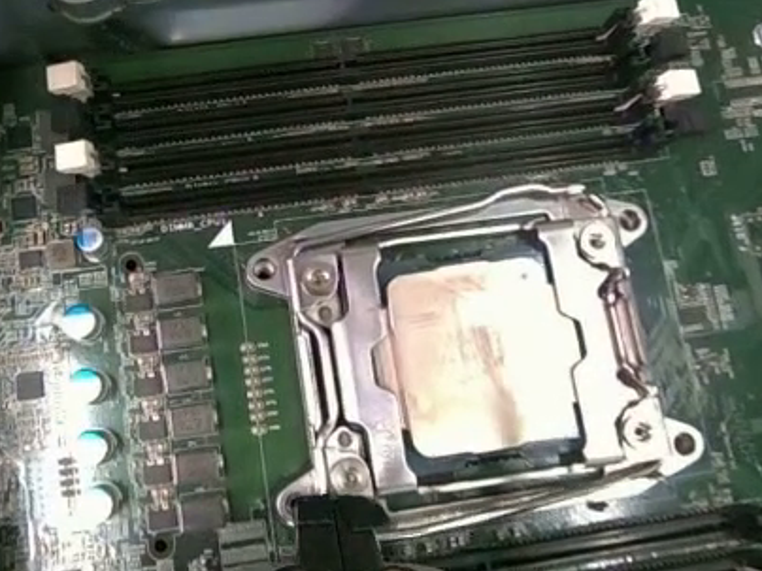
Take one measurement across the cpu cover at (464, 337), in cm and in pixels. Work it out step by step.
Physical size ~ 7.4 cm
Opposite edges: (440, 210), (498, 517)
Size in pixels = sqrt((498 - 440)**2 + (517 - 210)**2) = 312 px
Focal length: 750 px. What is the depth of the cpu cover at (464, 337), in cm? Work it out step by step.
Distance from the camera = focal length * physical size / size in pixels = 750 * 7.4 / 312 = 17.8 cm
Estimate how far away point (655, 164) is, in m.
0.195
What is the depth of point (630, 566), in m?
0.171
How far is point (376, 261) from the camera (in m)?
0.181
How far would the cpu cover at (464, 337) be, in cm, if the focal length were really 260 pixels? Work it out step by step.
Distance from the camera = focal length * physical size / size in pixels = 260 * 7.4 / 312 = 6.2 cm
